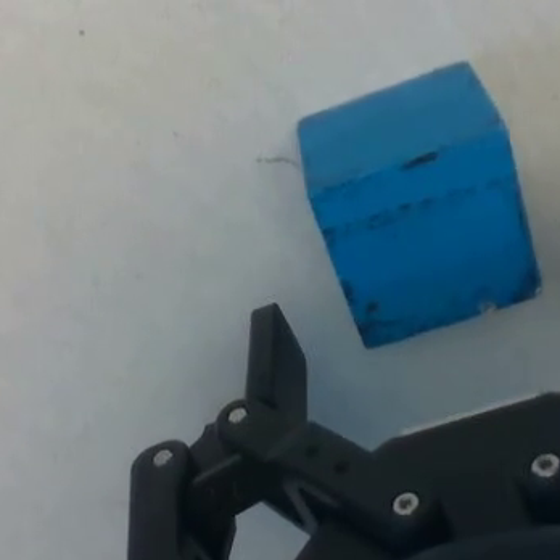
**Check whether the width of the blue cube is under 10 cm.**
yes

